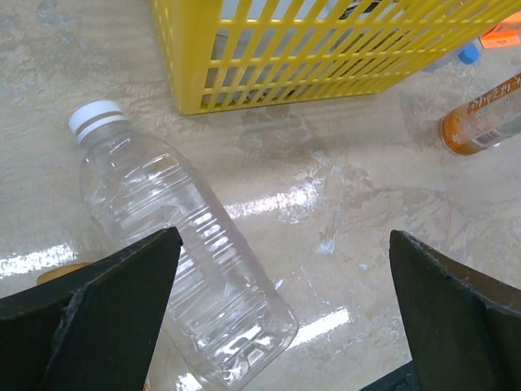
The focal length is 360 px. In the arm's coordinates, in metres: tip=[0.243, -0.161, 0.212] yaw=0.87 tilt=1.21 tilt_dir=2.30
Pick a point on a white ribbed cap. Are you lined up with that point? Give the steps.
White ribbed cap: at (96, 119)
Going straight down, the gripper lands at: (226, 267)
Gap right in the image ≈ -0.102 m
Gap up in the image ≈ 0.105 m
Image right, in the arm's axes = (cos(yaw), sin(yaw)) = (cos(0.87), sin(0.87)) = (0.645, 0.764)
Image up, in the arm's axes = (-sin(yaw), cos(yaw)) = (-0.764, 0.645)
Move = gap right * image right + gap up * image up = -0.102 * (0.645, 0.764) + 0.105 * (-0.764, 0.645) = (-0.146, -0.010) m
Goal = tip + move = (0.243, -0.161) + (-0.146, -0.010) = (0.097, -0.171) m
Length of the move = sqrt((-0.146)^2 + (-0.010)^2) = 0.146 m
Lined up (within 0.02 m)? 0.146 >= 0.02, so no
